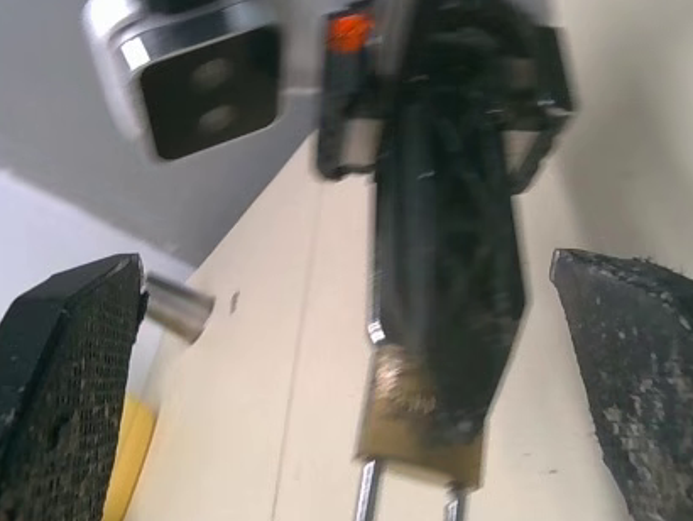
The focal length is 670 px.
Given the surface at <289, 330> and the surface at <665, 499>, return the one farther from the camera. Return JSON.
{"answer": "surface at <289, 330>"}
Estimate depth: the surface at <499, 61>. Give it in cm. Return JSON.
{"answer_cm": 15}
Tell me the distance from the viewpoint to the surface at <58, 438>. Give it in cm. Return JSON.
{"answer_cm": 7}
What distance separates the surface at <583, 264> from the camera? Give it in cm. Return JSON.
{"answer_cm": 10}
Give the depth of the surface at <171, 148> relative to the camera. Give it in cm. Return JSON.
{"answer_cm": 17}
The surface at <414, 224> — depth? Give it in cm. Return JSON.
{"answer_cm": 13}
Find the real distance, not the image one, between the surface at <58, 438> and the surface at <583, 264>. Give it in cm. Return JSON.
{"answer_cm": 7}
